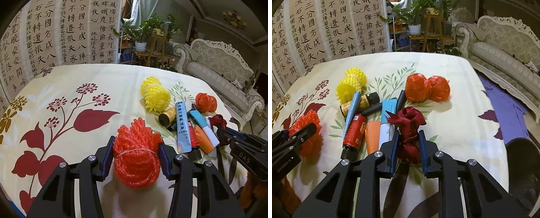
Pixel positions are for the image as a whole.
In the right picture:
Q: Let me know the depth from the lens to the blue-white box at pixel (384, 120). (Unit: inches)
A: Depth: 5.7 inches.
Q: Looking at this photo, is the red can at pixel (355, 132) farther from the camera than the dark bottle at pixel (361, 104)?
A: No
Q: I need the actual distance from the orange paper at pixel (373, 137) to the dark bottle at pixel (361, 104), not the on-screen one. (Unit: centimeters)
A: Roughly 6.9 centimeters in a straight line.
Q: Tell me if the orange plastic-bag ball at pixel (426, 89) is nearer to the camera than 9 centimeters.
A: No
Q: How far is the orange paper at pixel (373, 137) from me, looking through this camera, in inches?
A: Maybe 5.2 inches.
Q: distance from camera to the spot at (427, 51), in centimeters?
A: Looks like 125.2 centimeters.
